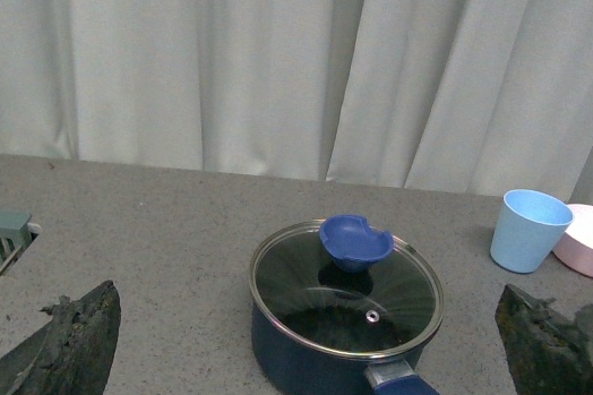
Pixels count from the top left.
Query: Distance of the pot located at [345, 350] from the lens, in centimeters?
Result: The depth of the pot located at [345, 350] is 33.0 cm.
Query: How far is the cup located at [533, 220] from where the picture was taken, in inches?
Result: From the viewpoint of this photo, the cup located at [533, 220] is 20.2 in away.
